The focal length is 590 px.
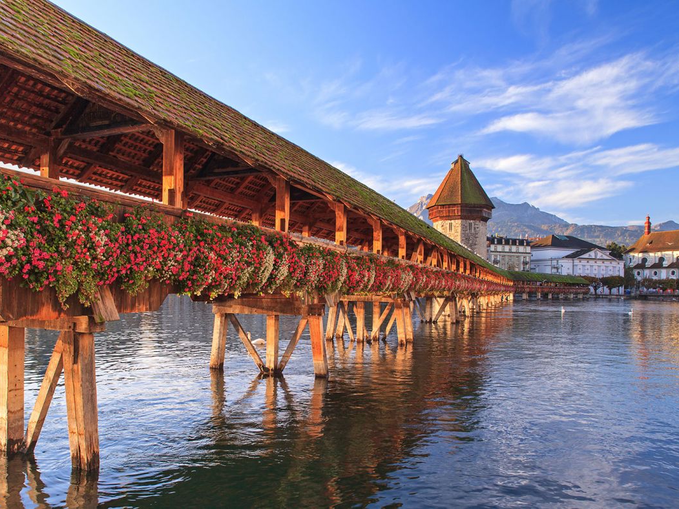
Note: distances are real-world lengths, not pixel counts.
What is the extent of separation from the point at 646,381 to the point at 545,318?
3477 cm

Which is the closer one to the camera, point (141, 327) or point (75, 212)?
point (75, 212)

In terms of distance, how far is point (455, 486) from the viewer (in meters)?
9.41

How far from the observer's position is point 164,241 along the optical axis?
27.7 feet

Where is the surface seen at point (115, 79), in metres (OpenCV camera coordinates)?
(-3.44, -2.70, 9.06)

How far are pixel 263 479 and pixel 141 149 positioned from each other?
7.86m

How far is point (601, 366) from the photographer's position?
22.5 m

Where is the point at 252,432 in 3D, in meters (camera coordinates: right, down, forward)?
(-1.79, 3.67, 12.12)

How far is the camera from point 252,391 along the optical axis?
16.1m

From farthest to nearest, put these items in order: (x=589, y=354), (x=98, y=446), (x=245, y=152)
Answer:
1. (x=589, y=354)
2. (x=245, y=152)
3. (x=98, y=446)

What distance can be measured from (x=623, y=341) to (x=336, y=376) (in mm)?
21539

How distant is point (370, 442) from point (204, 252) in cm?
513

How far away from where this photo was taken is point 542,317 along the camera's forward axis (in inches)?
2157

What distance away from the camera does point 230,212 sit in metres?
18.9

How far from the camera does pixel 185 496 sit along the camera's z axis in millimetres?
8723

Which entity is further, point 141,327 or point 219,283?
point 141,327

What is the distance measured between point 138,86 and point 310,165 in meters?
7.85

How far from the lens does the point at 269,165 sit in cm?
1170

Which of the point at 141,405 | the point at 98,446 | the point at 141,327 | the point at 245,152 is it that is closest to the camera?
the point at 98,446

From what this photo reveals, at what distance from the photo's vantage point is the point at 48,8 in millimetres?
10048

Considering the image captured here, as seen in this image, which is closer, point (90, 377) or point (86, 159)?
point (90, 377)

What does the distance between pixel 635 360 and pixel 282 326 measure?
2104 cm

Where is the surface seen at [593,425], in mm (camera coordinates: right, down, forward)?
(5699, 3850, 13144)
